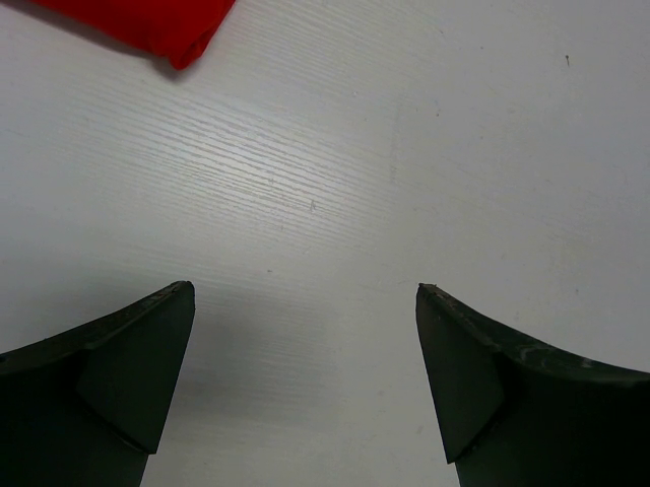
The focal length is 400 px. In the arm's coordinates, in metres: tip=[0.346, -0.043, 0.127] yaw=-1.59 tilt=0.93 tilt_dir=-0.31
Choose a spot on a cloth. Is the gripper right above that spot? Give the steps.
Cloth: at (175, 29)
Going straight down, the gripper lands at: (247, 271)
Offset right in the picture ≈ -0.045 m
Offset up in the picture ≈ 0.133 m
Picture right, in the arm's axes = (cos(yaw), sin(yaw)) = (cos(-1.59), sin(-1.59)) = (-0.019, -1.000)
Picture up, in the arm's axes = (-sin(yaw), cos(yaw)) = (1.000, -0.019)
Move = offset right × picture right + offset up × picture up = -0.045 × (-0.019, -1.000) + 0.133 × (1.000, -0.019) = (0.134, 0.042) m
Goal = tip + move = (0.346, -0.043) + (0.134, 0.042) = (0.480, -0.001) m
Distance to move = √(0.134² + 0.042²) = 0.140 m
Lined up (within 0.02 m)? 0.140 ≥ 0.02, so no
